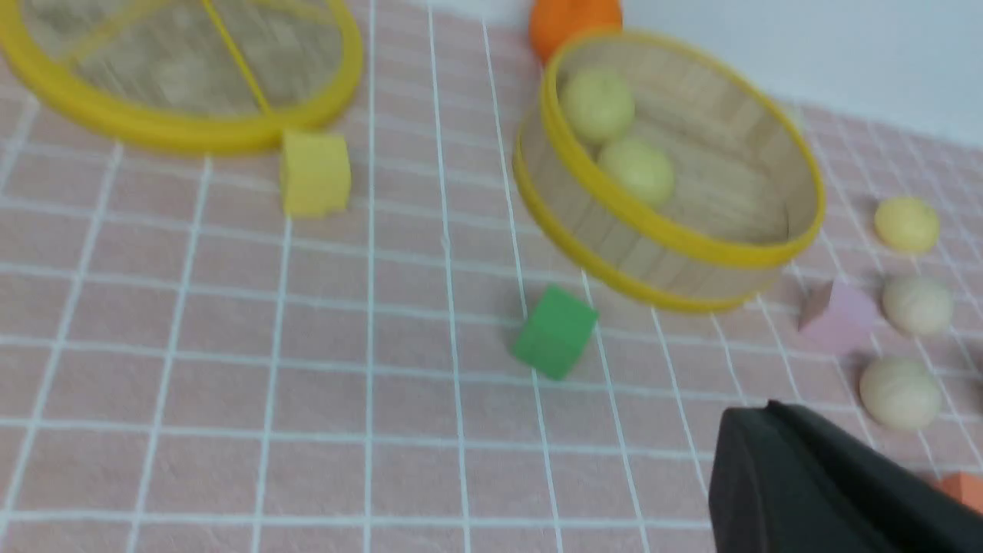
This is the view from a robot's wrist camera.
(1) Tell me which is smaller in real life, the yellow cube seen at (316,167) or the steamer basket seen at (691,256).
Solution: yellow cube
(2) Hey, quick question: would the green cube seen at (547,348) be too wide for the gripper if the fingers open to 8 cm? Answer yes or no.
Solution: No.
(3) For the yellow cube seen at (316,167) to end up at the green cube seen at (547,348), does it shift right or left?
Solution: right
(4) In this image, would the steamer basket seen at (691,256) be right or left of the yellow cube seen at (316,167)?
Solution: right
